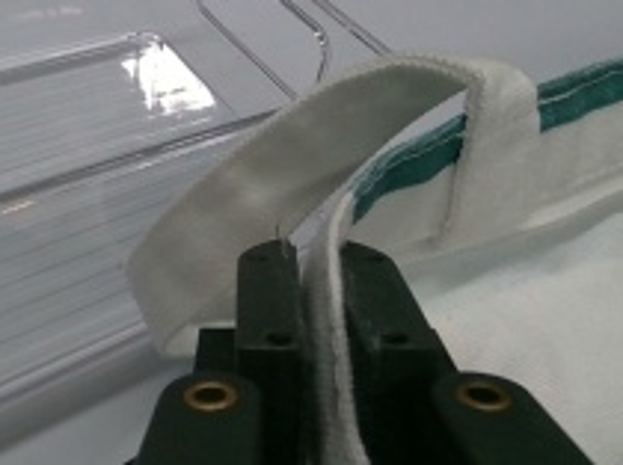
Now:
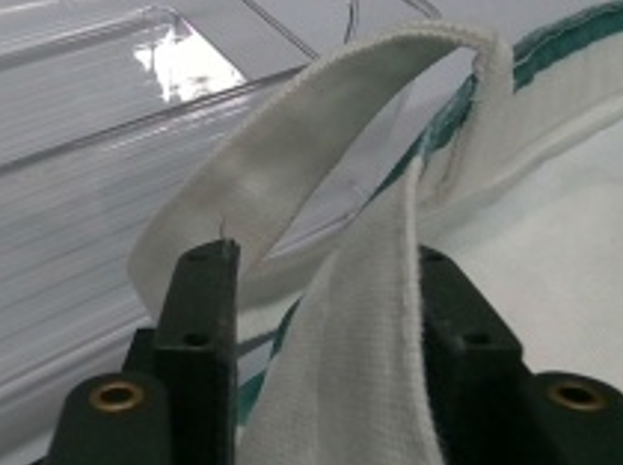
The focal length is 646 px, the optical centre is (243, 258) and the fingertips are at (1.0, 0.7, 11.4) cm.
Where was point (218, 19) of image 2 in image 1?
[200, 48]
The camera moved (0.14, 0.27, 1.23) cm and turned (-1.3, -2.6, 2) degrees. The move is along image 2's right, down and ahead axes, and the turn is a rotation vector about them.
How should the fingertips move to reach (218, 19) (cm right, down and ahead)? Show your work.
Match in image 1: (200, 48)
Lens distortion: small, but the point shifts too little to triangulate reliably
Depth ≈ 30.9 cm
Right of the camera = (x - centre x) × depth / focal length = (218 - 243) × 30.9 / 646 = -1.2 cm
Down from the camera = (y - centre y) × depth / focal length = (19 - 258) × 30.9 / 646 = -11.4 cm
Offset = (right, down, depth) - fingertips = (-1.2, -11.4, 30.9) - (1.0, 0.7, 11.4) = (-2.2, -12.1, 19.5) cm
Between the fingers? no
